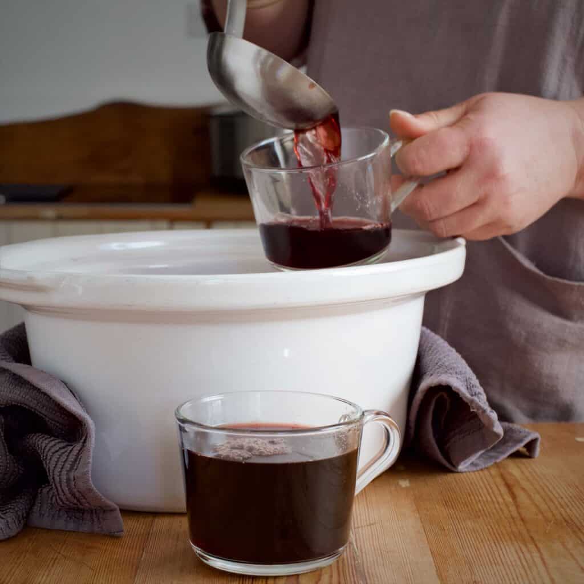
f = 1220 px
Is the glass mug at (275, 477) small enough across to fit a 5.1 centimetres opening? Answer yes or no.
No.
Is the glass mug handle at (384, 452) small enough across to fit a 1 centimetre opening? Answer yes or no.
No.
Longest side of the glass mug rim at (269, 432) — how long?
9.1 centimetres.
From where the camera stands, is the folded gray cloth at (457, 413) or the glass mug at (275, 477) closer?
The glass mug.
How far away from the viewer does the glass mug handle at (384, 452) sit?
65.2 centimetres.
